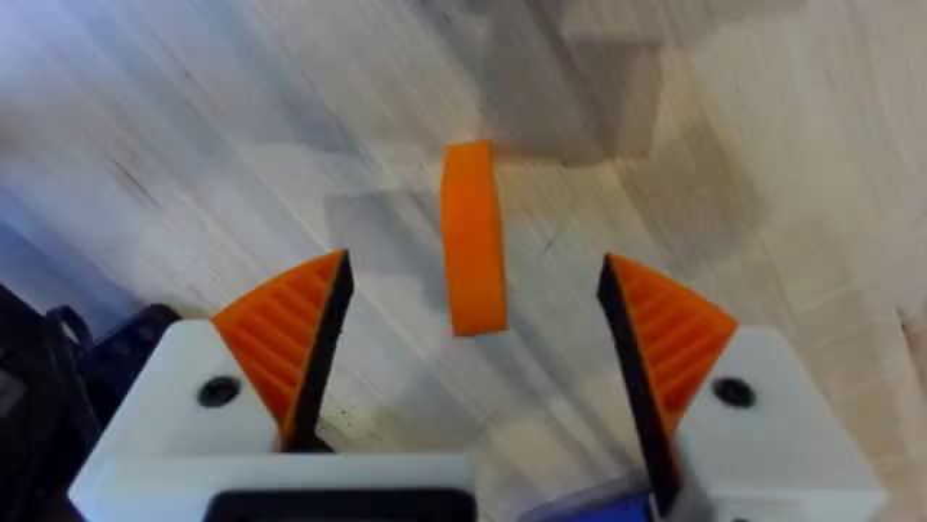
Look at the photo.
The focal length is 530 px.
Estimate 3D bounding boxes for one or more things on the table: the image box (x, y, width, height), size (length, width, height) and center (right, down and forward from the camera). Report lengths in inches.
orange rectangular block: [440, 141, 67, 195]; [1.7, 0.8, 3.4]; [0.2, -0.7, 8.4] in

